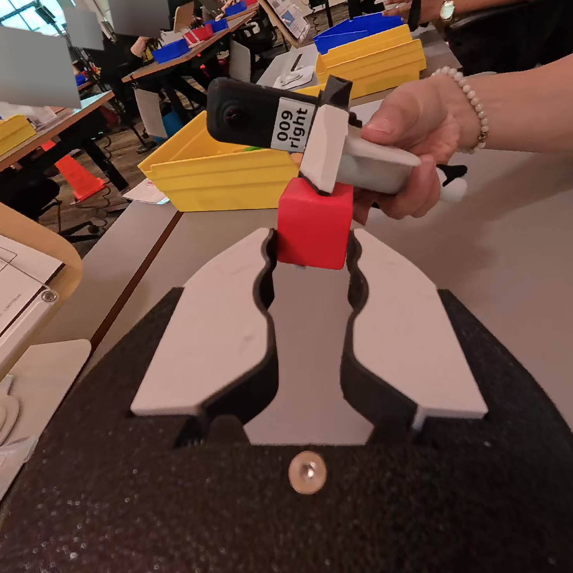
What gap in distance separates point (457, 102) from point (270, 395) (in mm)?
257

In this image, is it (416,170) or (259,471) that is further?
(416,170)

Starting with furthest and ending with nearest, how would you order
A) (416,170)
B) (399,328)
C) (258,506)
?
(416,170) > (399,328) > (258,506)

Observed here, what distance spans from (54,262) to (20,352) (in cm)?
9.4

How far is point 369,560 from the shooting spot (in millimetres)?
43

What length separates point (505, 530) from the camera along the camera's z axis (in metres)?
0.044

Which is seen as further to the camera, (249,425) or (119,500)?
(249,425)

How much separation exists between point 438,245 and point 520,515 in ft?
1.046

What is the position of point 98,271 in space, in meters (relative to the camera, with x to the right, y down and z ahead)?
(-0.307, -0.030, 0.544)

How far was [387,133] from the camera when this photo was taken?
0.168m

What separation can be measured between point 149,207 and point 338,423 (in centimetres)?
57.3

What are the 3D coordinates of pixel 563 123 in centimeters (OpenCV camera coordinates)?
(24.7, -14.6, 24.6)

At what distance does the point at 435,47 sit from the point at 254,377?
1224 millimetres

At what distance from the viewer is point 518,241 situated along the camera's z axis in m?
0.290

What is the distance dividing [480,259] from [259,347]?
298 mm

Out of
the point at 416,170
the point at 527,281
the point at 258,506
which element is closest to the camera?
the point at 258,506

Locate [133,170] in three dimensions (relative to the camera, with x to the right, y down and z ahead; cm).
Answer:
(-155.0, -121.4, 323.3)

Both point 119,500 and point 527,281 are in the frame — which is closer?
point 119,500

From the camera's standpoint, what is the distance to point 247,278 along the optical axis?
9.8cm

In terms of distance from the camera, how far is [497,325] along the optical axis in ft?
0.819

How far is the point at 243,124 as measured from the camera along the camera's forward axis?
233 millimetres

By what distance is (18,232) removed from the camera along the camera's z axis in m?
0.342

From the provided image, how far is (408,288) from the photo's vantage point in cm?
9.0
